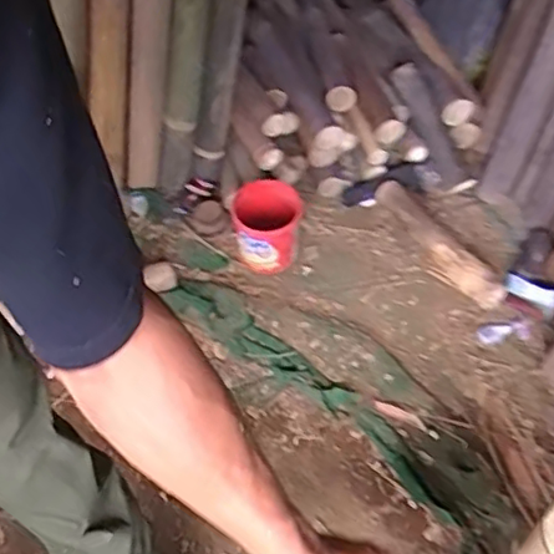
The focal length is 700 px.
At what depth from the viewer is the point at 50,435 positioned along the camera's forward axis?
0.683 metres

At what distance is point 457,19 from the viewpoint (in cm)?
181.0

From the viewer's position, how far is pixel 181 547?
1.142 metres

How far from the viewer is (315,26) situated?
1.825m

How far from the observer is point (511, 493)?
1.182 metres

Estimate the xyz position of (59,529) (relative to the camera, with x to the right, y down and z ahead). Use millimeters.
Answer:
(-249, 289, 799)

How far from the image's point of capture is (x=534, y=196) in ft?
5.117

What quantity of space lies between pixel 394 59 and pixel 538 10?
0.383 meters

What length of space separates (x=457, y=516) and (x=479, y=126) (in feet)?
3.128

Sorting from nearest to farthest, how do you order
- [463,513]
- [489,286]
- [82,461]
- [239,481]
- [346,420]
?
[239,481] < [82,461] < [463,513] < [346,420] < [489,286]

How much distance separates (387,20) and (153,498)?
54.54 inches

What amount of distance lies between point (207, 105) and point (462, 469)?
880 mm

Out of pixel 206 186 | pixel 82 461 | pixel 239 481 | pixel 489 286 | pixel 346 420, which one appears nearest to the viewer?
pixel 239 481

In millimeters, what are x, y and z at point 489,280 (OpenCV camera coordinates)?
(429, 8, 1420)

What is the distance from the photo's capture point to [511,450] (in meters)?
1.231

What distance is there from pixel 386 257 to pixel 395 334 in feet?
0.707

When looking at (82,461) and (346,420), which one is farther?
(346,420)

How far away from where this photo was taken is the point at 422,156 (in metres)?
1.694

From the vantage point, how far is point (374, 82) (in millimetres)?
1753

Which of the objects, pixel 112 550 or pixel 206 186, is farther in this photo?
pixel 206 186

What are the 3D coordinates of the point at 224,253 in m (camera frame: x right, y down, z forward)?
(-0.115, -0.052, 1.549)

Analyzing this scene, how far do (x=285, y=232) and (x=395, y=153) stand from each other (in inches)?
18.36

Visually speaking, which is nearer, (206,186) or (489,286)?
(489,286)
